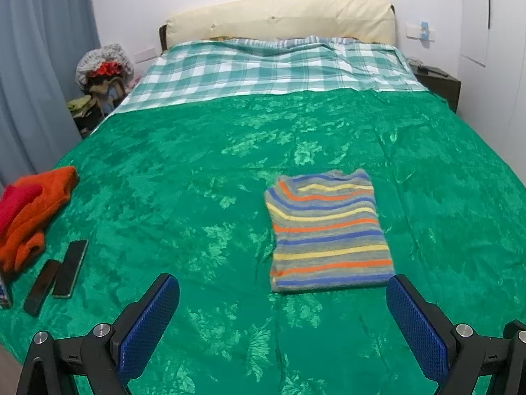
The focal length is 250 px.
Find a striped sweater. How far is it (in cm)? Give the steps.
Location: (330, 242)
Edge pixels: (275, 234), (379, 226)
Size in the image = sqrt((379 - 275)^2 + (234 - 226)^2) = 104 px
Physical size ≈ 16.4 cm
Distance from the camera = focal length * physical size / size in the image = 250 * 16.4 / 104 = 39.4 cm
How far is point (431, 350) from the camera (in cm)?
6.2
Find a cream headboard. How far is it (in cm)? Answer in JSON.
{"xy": [321, 15], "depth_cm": 114.9}
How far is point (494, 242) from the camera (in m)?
0.33
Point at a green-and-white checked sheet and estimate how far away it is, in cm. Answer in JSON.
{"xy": [199, 70], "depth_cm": 118.6}
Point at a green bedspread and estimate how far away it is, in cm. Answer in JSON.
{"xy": [254, 375], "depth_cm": 24.1}
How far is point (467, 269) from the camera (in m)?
0.30
